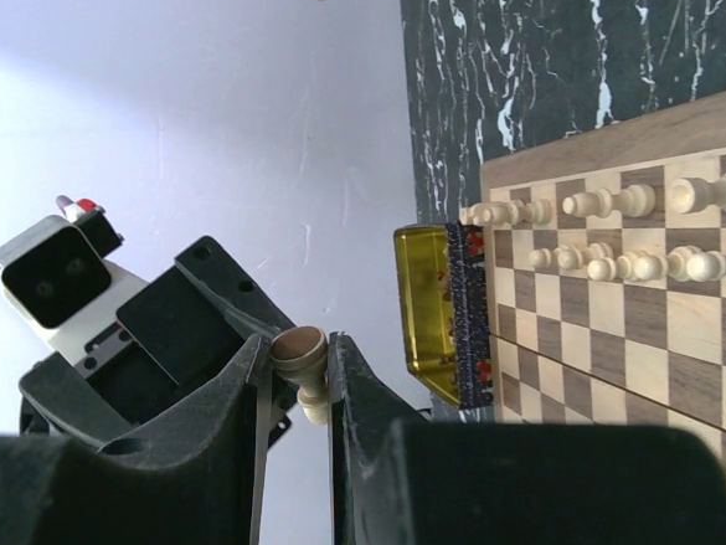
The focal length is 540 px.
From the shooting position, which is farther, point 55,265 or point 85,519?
point 55,265

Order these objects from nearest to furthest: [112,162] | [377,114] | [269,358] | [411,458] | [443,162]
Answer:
[411,458], [269,358], [443,162], [112,162], [377,114]

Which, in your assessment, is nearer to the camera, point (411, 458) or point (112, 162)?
point (411, 458)

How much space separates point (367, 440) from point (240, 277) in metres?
0.19

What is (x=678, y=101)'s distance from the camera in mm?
282

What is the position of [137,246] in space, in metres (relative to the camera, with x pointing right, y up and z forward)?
(-0.302, 0.035, 0.700)

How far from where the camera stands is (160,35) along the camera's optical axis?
680 mm

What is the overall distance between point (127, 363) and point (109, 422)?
0.156 ft

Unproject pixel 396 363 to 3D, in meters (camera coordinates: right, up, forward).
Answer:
(0.048, -0.132, 0.790)

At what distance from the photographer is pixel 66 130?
0.67 m

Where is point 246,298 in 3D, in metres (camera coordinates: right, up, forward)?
(-0.054, -0.012, 0.245)

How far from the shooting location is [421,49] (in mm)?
636

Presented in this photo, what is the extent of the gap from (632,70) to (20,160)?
0.69 metres

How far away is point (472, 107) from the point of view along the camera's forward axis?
1.700 feet

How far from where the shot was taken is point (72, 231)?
0.814 ft

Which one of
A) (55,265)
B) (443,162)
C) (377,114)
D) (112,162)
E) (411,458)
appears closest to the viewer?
(411,458)

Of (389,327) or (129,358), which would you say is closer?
(129,358)

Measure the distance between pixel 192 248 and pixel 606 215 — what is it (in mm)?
204

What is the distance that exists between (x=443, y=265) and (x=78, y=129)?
0.49 metres

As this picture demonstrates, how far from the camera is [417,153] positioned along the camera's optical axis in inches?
27.01

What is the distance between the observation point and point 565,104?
1.227 feet

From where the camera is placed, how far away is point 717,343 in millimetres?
241

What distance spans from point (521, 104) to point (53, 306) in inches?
14.04
